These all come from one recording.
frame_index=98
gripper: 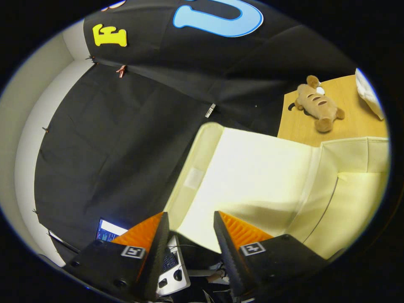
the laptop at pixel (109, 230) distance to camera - 22.2 inches
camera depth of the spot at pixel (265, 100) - 26.7 inches
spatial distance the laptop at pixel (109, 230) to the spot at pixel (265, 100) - 50.5 inches
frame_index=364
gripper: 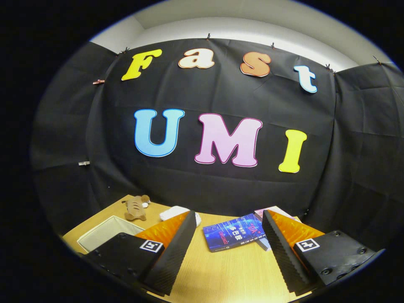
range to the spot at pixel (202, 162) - 30.5 inches
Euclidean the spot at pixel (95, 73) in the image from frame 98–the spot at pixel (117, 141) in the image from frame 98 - 31.2 inches
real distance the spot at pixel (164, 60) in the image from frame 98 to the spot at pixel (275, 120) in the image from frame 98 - 30.9 inches
